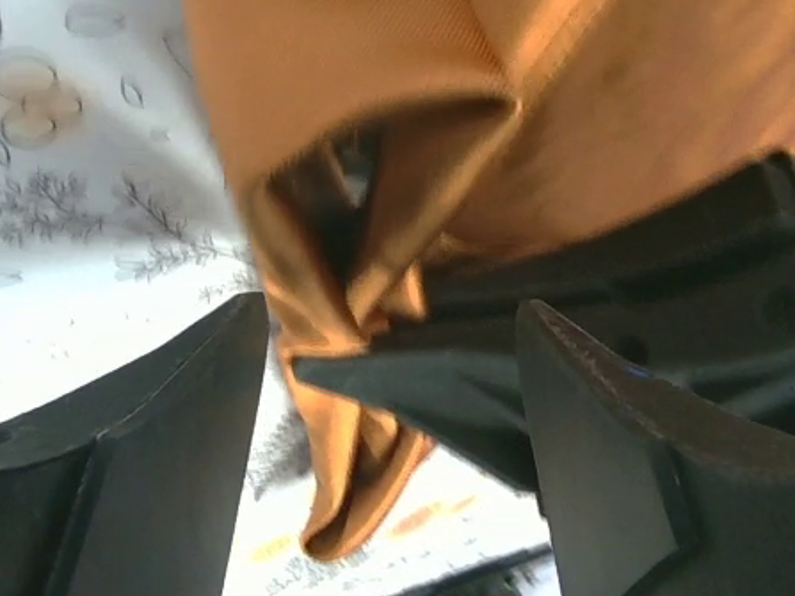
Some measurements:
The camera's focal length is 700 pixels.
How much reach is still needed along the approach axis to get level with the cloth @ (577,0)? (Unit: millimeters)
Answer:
Something like 65 mm.
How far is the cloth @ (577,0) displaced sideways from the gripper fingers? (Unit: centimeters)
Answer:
4.4 cm right.
